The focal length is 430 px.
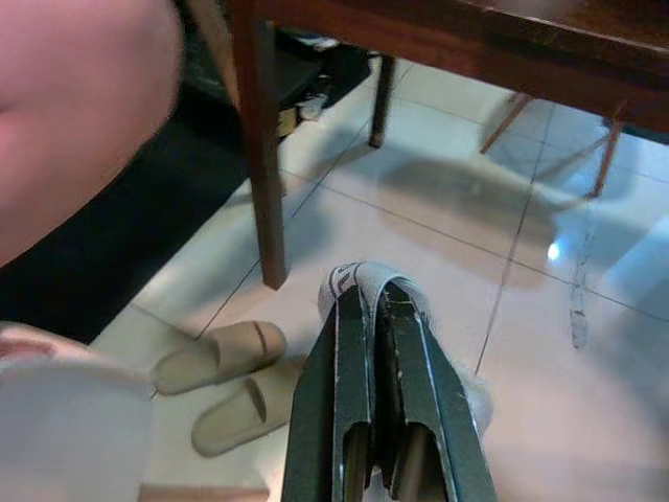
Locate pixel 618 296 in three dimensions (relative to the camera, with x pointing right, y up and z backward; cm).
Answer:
(73.6, -12.6, -111.3)

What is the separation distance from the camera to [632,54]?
0.396m

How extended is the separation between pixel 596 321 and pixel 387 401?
1174mm

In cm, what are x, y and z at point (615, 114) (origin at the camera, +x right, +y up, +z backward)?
(28.7, 13.9, -43.9)

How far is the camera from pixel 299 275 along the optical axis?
1071 millimetres

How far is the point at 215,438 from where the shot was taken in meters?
0.790

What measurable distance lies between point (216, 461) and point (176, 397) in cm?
16.0

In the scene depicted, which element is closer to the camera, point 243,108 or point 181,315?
point 243,108

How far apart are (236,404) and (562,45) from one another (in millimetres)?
784

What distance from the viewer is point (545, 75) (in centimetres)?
45.1

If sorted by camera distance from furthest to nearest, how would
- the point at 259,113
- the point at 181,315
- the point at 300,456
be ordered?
the point at 181,315, the point at 259,113, the point at 300,456

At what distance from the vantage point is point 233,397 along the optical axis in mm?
856

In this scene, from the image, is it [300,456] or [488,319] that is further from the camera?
[488,319]

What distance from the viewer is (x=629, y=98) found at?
0.424 metres

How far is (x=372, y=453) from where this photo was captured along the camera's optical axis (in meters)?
0.072

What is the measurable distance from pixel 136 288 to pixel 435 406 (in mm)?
1077

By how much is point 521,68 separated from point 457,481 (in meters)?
0.495

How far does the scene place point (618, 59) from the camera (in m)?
0.404

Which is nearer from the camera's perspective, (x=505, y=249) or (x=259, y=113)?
(x=259, y=113)

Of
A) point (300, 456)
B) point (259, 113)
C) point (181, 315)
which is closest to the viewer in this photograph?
point (300, 456)

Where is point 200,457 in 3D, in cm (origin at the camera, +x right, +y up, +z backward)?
(-25.7, -38.7, -78.2)

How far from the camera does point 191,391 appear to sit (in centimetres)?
87.4

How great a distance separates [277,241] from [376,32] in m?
0.519
